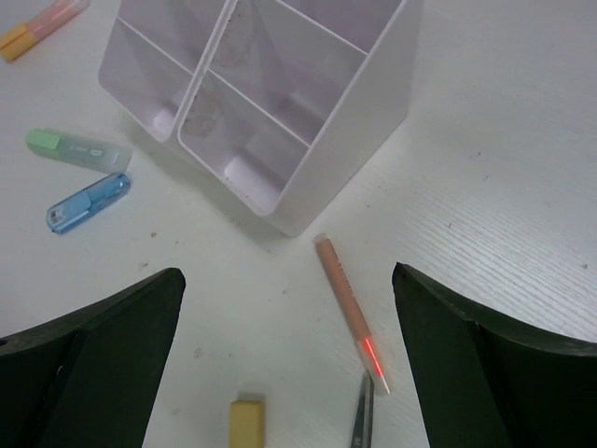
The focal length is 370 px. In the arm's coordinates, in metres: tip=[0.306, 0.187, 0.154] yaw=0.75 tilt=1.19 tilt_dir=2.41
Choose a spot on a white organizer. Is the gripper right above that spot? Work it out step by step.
White organizer: pixel (364, 121)
Where the gripper would land: (333, 305)
Gap right in the picture ≈ 0.034 m
Gap up in the picture ≈ 0.105 m
Picture right, in the arm's axes = (cos(yaw), sin(yaw)) = (cos(0.75), sin(0.75)) = (0.732, 0.682)
Picture up, in the arm's axes = (-sin(yaw), cos(yaw)) = (-0.682, 0.732)
Move = gap right × picture right + gap up × picture up = 0.034 × (0.732, 0.682) + 0.105 × (-0.682, 0.732) = (-0.047, 0.100) m
New position = tip + move = (0.306, 0.187) + (-0.047, 0.100) = (0.259, 0.287) m
Distance to move = √((-0.047)² + 0.100²) = 0.110 m
Lined up (within 0.02 m)? 0.110 ≥ 0.02, so no
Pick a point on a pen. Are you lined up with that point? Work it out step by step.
Pen: pixel (350, 313)
Where the gripper would land: (333, 305)
Gap right in the picture ≈ 0.012 m
Gap up in the picture ≈ -0.006 m
Picture right, in the arm's axes = (cos(yaw), sin(yaw)) = (cos(0.75), sin(0.75)) = (0.732, 0.682)
Picture up, in the arm's axes = (-sin(yaw), cos(yaw)) = (-0.682, 0.732)
Move = gap right × picture right + gap up × picture up = 0.012 × (0.732, 0.682) + (-0.006) × (-0.682, 0.732) = (0.013, 0.004) m
New position = tip + move = (0.306, 0.187) + (0.013, 0.004) = (0.319, 0.191) m
Distance to move = √(0.013² + 0.004²) = 0.014 m
Lined up (within 0.02 m)? 0.014 < 0.02, so yes
